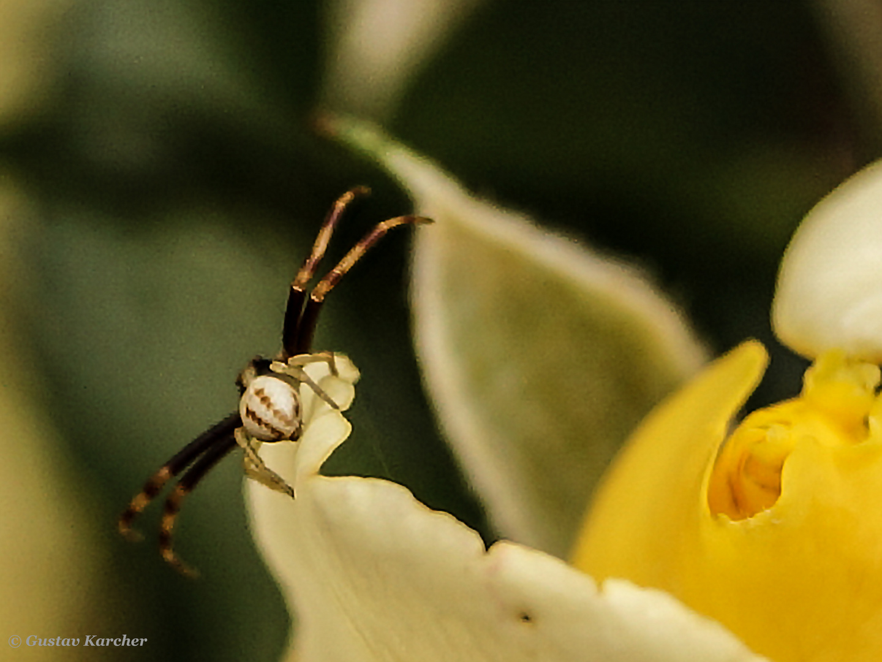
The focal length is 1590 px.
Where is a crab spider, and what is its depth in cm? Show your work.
Location: (261, 390)
Endpoints: (160, 551), (367, 189)
Size in pixels = sqrt((367 - 160)**2 + (551 - 189)**2) = 417 px
Physical size ~ 1.4 cm
Depth = focal length * physical size / size in pixels = 1590 * 1.4 / 417 = 5.3 cm
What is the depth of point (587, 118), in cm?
5.9
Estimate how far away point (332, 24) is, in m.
0.060
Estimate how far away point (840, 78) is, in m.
0.060
